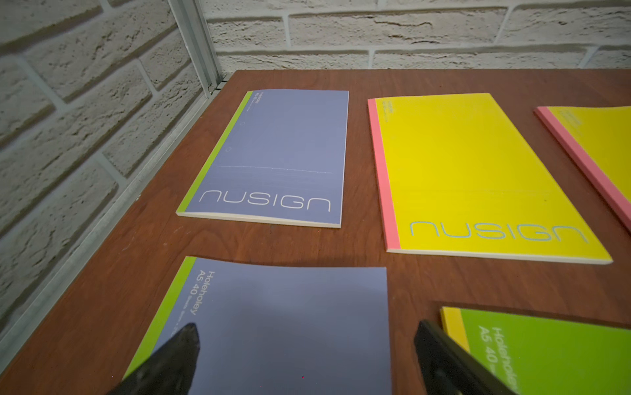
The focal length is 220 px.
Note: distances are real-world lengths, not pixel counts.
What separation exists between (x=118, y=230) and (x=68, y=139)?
0.368ft

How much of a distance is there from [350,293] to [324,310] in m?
0.021

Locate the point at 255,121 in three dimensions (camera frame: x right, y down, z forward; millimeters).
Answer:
(-74, -96, 289)

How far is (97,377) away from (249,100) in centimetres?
30.8

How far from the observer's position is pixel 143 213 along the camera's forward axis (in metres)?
0.213

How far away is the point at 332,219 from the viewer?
0.611 ft

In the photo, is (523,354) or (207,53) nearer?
(523,354)

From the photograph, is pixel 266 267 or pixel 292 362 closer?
pixel 292 362

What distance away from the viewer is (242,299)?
156mm

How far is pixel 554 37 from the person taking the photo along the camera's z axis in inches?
12.48

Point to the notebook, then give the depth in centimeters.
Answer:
(290, 325), 14.2 centimeters

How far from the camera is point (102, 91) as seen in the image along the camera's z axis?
0.253 m

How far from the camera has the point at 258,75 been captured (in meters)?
0.374

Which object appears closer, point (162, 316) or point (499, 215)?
point (162, 316)

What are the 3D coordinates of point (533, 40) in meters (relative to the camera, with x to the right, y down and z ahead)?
(0.327, -0.220, 0.324)

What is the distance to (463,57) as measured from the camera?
351mm

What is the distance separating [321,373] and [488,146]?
24.9 centimetres

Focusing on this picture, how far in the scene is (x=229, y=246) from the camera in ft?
0.603
